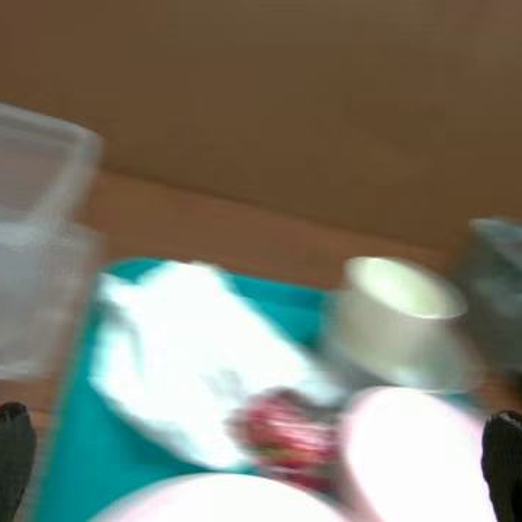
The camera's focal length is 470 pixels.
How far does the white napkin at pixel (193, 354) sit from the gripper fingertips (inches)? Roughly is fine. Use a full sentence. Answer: From the end effector fingertips to the white napkin at pixel (193, 354) it is 9 in.
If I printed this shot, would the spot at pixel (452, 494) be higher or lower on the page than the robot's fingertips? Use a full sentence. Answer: The spot at pixel (452, 494) is lower in the shot.
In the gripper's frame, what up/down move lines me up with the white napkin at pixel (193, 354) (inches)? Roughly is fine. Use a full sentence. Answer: The up/down offset of the white napkin at pixel (193, 354) from the tool axis, in gripper coordinates, is 5 in down.
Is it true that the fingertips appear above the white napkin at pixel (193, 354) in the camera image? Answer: No.
